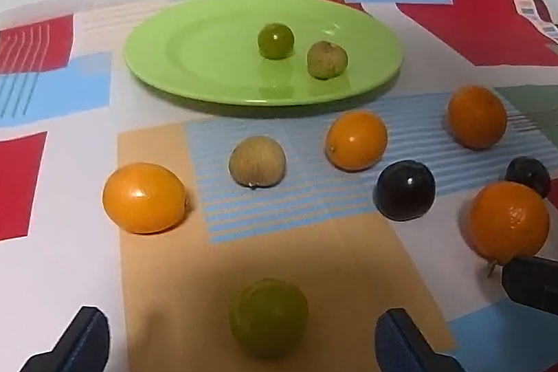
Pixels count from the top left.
the green lime located at (268, 317)_width ... 27 mm
pixel of the small green fruit ... (275, 41)
the green plate located at (176, 65) depth value ... 300 mm
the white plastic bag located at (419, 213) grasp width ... not in the image
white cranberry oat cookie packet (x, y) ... not found
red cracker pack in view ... false
the tan fruit located at (257, 161) grasp width ... 29 mm
